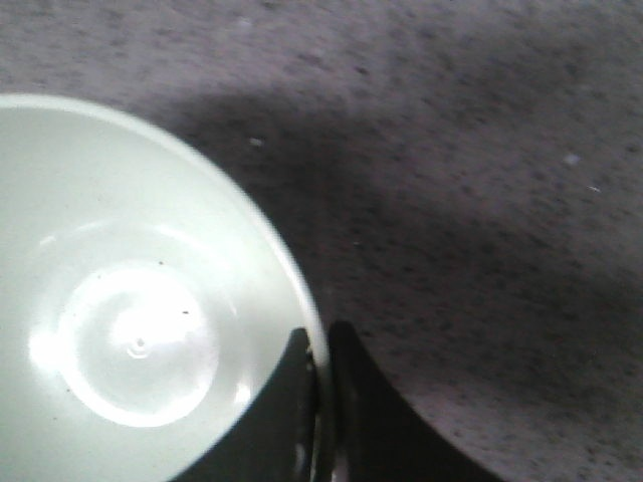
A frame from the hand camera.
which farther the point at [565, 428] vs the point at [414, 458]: point at [565, 428]
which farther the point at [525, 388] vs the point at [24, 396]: point at [525, 388]
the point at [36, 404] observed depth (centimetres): 15.4
